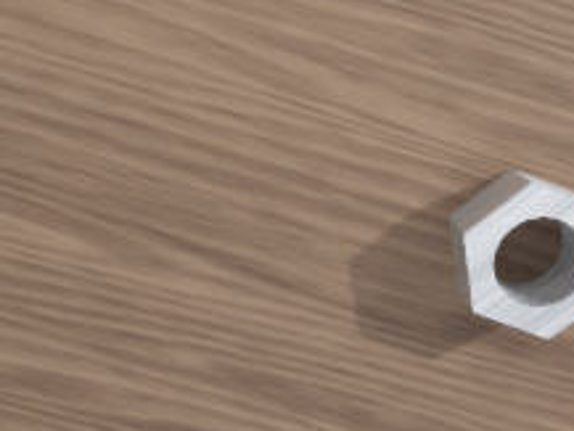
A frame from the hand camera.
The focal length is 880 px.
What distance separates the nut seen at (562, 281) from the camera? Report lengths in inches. From where the picture was taken, the nut seen at (562, 281) is about 8.3 inches away.
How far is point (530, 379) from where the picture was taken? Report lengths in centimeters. The depth of point (530, 379) is 22.6 centimeters.
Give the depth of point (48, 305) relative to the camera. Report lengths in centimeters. Relative to the camera, point (48, 305) sits at a depth of 21.9 centimeters.
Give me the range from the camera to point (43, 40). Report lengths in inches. Measured from the camera, point (43, 40) is 8.0 inches away.
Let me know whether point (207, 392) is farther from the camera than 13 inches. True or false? False.
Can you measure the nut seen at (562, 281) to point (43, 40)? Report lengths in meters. Straight-line distance, the nut seen at (562, 281) to point (43, 40): 0.134 meters.
